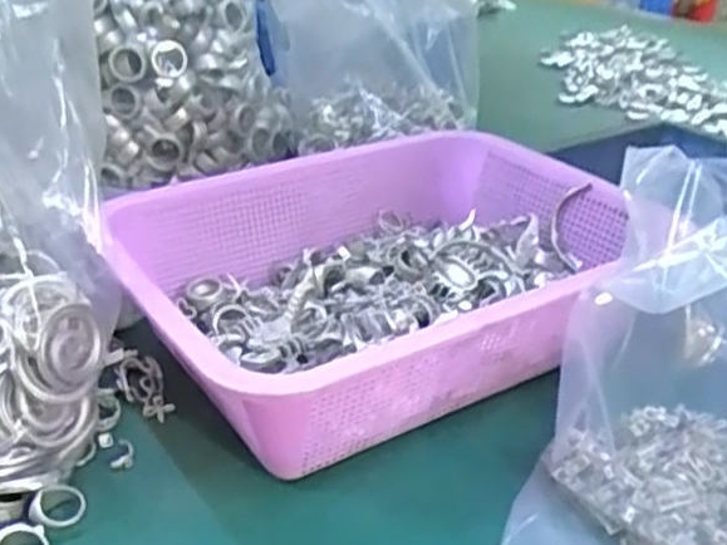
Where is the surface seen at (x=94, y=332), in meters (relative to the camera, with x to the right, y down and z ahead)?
(-0.124, 0.028, 0.381)

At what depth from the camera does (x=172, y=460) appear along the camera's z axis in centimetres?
41.1

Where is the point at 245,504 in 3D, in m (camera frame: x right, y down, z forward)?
(-0.055, 0.108, 0.385)

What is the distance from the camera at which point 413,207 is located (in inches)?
23.52

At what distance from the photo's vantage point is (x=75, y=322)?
0.373 m

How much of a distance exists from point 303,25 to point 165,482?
1.212 feet

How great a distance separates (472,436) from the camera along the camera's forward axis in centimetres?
42.9

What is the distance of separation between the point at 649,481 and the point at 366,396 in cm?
13.0

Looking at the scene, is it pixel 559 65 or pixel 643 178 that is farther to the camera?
pixel 559 65

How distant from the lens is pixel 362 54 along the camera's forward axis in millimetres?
657

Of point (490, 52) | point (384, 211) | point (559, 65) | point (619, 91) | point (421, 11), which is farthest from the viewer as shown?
point (490, 52)

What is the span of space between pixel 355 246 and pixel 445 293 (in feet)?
0.298

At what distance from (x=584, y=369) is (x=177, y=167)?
1.136ft

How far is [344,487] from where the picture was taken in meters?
0.396

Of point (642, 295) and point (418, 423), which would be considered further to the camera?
point (418, 423)

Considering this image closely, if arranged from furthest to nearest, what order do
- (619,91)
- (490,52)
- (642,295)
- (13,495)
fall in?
1. (490,52)
2. (619,91)
3. (13,495)
4. (642,295)

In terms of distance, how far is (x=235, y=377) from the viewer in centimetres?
33.3

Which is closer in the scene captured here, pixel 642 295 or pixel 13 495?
pixel 642 295

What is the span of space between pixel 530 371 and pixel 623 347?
0.054m

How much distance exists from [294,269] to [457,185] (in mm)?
147

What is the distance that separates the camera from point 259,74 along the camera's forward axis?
0.652 metres

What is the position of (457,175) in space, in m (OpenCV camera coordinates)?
(0.068, -0.070, 0.595)

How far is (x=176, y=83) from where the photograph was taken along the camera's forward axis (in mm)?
584
